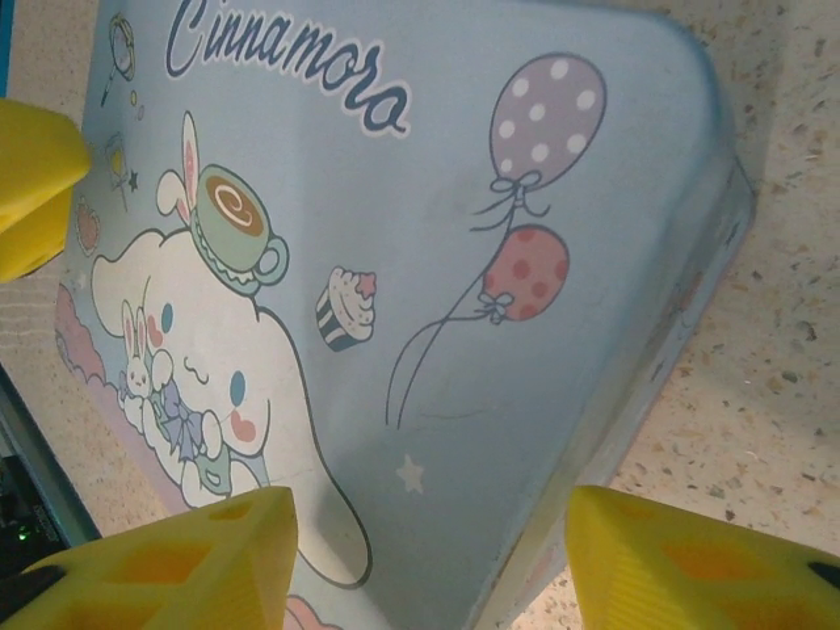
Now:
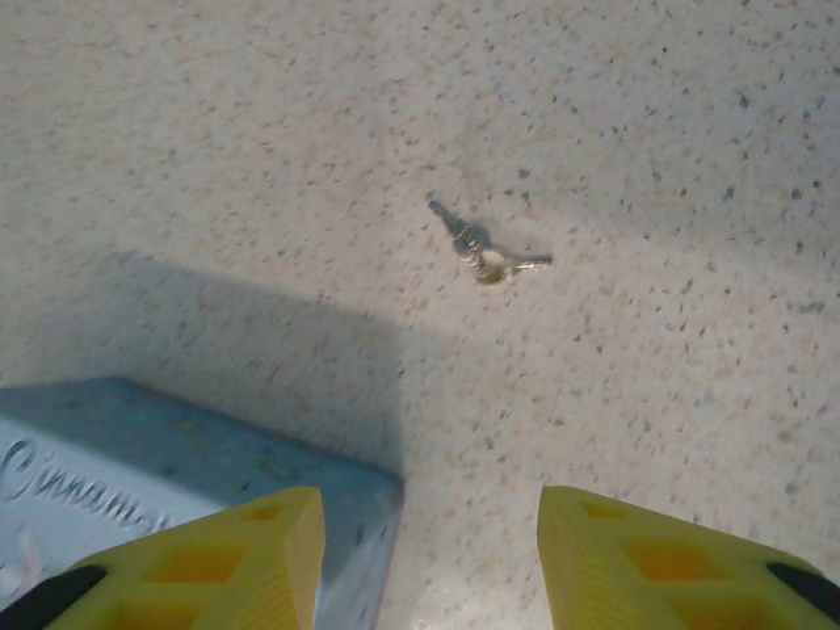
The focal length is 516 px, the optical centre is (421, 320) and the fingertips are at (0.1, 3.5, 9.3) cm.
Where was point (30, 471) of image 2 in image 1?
[203, 25]
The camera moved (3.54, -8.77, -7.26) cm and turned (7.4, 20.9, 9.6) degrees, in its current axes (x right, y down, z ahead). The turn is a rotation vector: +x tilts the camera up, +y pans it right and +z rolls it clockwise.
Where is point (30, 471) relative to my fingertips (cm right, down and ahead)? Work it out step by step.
Match in image 1: (203, 25)
Lens distortion: small
Without the rotation = (203, 25) rotated by (-7.4, -20.9, -9.6) degrees = (-102, 105)
Shift in y = 105 - 471 = -366 px
Pixels from centre = 105 - 320 = -215 px
Depth = (focal length * move down - pixels from centre * move ahead) / shift = (516 * (-8.77) - (-215) * (-7.26)) / (-366) = (-4525.32 - 1560.9) / (-366) = -6086.22 / (-366) = 16.6 cm
Right of the camera: about -12.8 cm
Down from the camera: about 5.0 cm
Offset = (right, down, depth) - fingertips = (-12.8, 5.0, 16.6) - (0.1, 3.5, 9.3) = (-12.9, 1.5, 7.3) cm
Between the fingers? no
